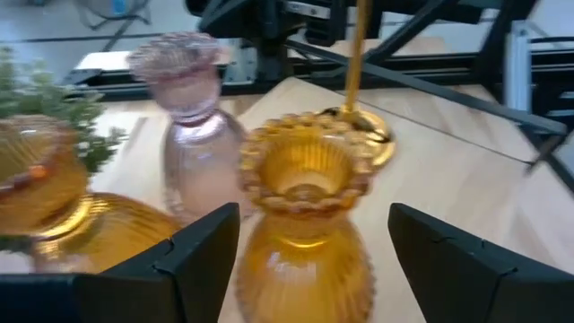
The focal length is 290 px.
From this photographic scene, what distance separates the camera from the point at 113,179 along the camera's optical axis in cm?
38.2

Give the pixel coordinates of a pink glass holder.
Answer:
(190, 126)

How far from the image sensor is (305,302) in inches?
3.83

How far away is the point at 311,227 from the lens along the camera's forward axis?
0.086 metres

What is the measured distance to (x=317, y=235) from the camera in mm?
90

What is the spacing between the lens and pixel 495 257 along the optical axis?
0.214ft

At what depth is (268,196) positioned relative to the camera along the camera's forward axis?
0.080 m

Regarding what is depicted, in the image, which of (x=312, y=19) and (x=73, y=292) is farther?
(x=312, y=19)

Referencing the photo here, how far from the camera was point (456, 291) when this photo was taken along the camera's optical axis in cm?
7.0

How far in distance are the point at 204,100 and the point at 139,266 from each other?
91 mm

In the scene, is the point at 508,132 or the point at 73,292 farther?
the point at 508,132

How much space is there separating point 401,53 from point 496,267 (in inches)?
22.62

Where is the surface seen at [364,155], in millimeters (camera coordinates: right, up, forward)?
(22, 3, 85)

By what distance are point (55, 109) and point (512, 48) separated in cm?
57.1

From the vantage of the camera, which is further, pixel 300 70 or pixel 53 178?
pixel 300 70

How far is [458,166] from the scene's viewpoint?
19.2cm

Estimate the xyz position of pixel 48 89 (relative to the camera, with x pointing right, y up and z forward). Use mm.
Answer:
(-186, 58, 222)

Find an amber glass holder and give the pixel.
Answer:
(304, 235)

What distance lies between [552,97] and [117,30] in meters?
3.084
